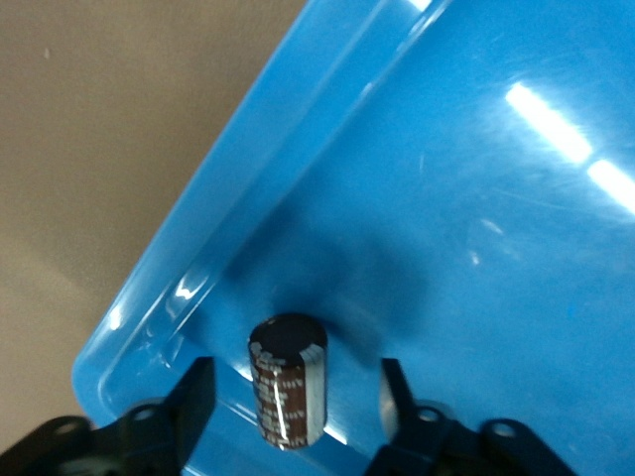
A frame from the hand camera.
Measured from the camera, the farther of the electrolytic capacitor @ (289, 382) and the spot at (434, 416) is the electrolytic capacitor @ (289, 382).
Of the spot at (147, 92) and the spot at (62, 301), the more distant from the viewpoint is the spot at (62, 301).
Taking depth into account, the electrolytic capacitor @ (289, 382) and the spot at (585, 455) are 0.14 m apart.
Depth-wise, of the spot at (569, 259) and the spot at (585, 455), the nearer is the spot at (569, 259).
The distance separating the spot at (147, 92) and the spot at (434, 416) is roughly 0.14 m.
The spot at (314, 144) lies at roughly 0.12 m from the camera.
